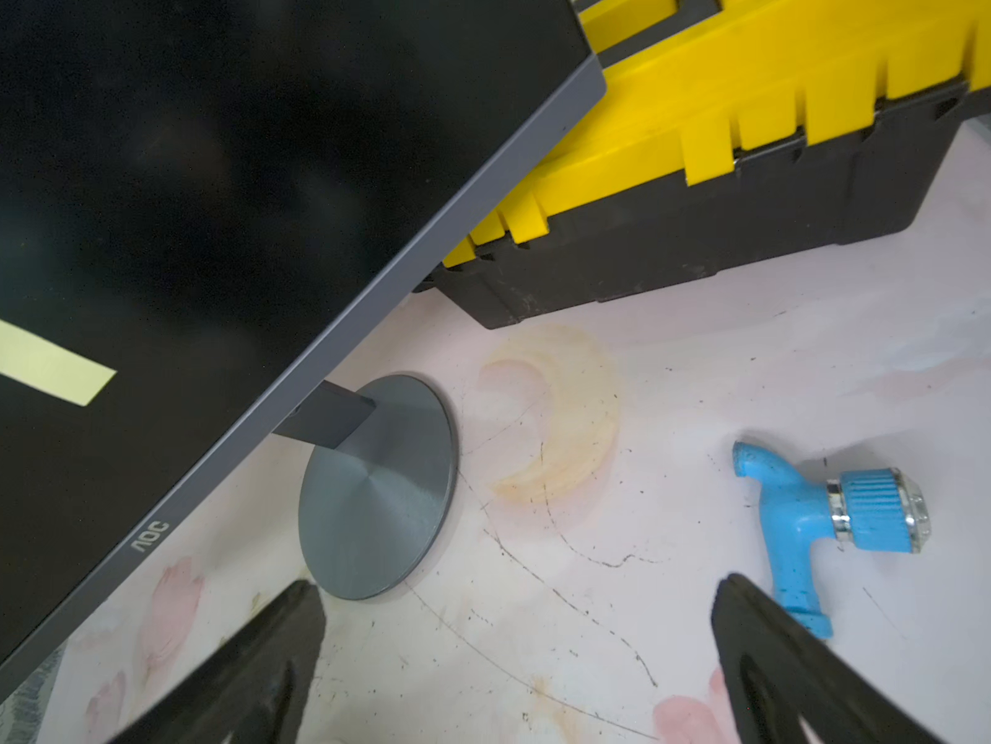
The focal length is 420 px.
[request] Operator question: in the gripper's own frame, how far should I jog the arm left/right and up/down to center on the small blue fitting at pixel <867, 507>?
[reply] It's 172 millimetres to the right and 61 millimetres down.
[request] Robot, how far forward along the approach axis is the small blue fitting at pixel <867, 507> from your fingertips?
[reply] The small blue fitting at pixel <867, 507>: 92 millimetres.
